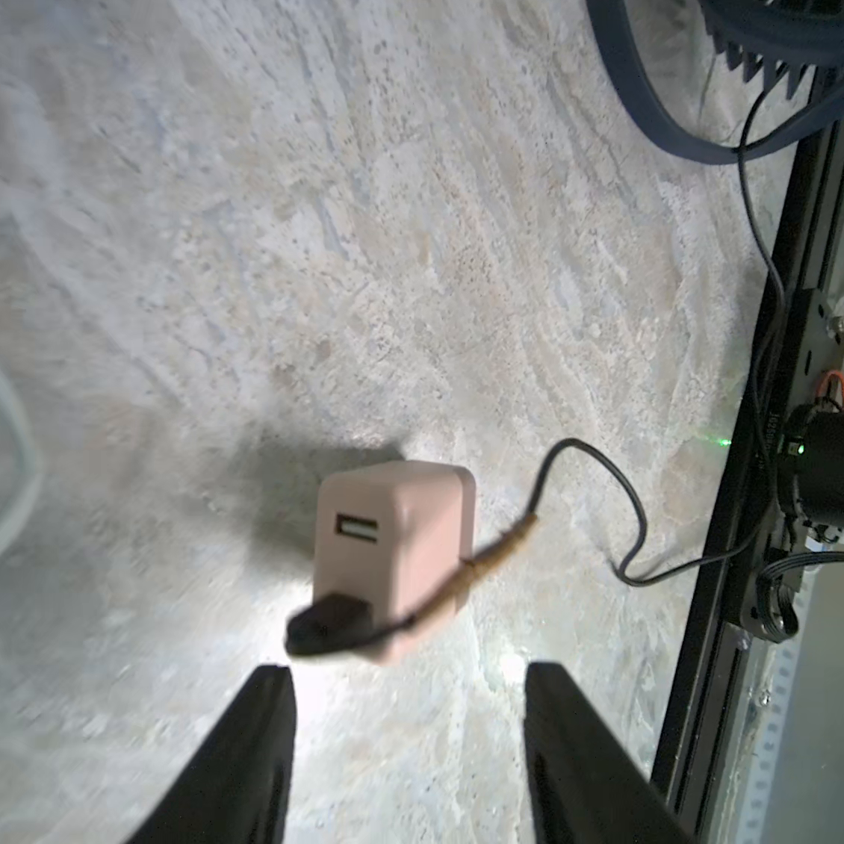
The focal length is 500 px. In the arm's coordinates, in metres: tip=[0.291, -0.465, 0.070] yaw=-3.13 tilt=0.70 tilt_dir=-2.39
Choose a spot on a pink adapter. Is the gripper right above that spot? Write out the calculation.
Pink adapter: pixel (390, 547)
Going straight down, the gripper lands at: (348, 625)
Error right in the image ~ 0.009 m
Error up in the image ~ 0.017 m
Image right, in the arm's axes = (cos(yaw), sin(yaw)) = (cos(-3.13), sin(-3.13)) = (-1.000, -0.012)
Image up, in the arm's axes = (-sin(yaw), cos(yaw)) = (0.012, -1.000)
Move = error right * image right + error up * image up = 0.009 * (-1.000, -0.012) + 0.017 * (0.012, -1.000) = (-0.009, -0.017) m
Target = tip + move = (0.291, -0.465) + (-0.009, -0.017) = (0.282, -0.482) m
Length of the move = sqrt((-0.009)**2 + (-0.017)**2) = 0.019 m
Lined up (within 0.02 m)? 0.019 < 0.02, so yes
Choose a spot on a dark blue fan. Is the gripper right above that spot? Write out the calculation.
Dark blue fan: pixel (801, 25)
Going straight down, the gripper lands at: (348, 625)
Error right in the image ~ 0.157 m
Error up in the image ~ 0.168 m
Image right, in the arm's axes = (cos(yaw), sin(yaw)) = (cos(-3.13), sin(-3.13)) = (-1.000, -0.012)
Image up, in the arm's axes = (-sin(yaw), cos(yaw)) = (0.012, -1.000)
Move = error right * image right + error up * image up = 0.157 * (-1.000, -0.012) + 0.168 * (0.012, -1.000) = (-0.155, -0.170) m
Target = tip + move = (0.291, -0.465) + (-0.155, -0.170) = (0.136, -0.635) m
Length of the move = sqrt((-0.155)**2 + (-0.170)**2) = 0.230 m
Lined up (within 0.02 m)? 0.230 >= 0.02, so no
